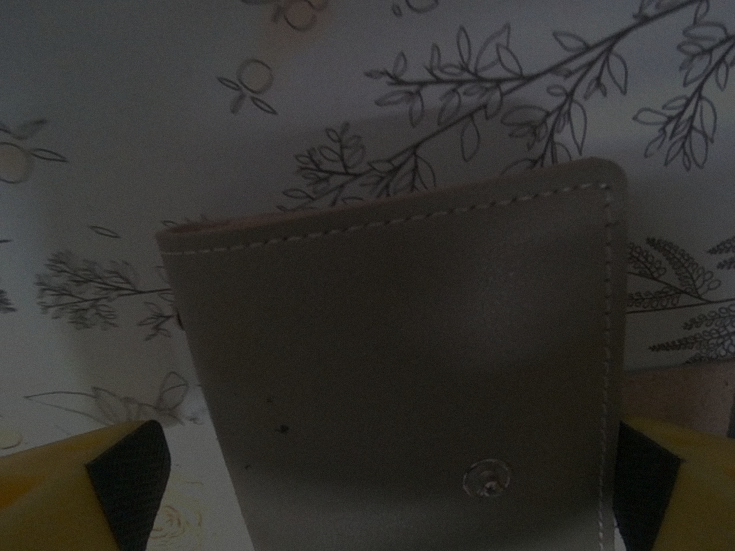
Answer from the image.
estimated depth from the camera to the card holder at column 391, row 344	7.2 centimeters
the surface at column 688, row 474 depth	6.7 centimeters
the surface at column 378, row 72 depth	7.7 centimeters
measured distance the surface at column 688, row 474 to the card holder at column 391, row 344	4.9 centimeters
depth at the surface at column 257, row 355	7.6 centimeters
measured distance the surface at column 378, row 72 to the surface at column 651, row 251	6.1 centimeters
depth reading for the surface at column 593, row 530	8.8 centimeters
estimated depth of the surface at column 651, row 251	8.4 centimeters
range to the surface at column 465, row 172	8.2 centimeters
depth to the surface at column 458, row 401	7.4 centimeters
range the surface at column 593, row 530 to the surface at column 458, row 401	4.4 centimeters
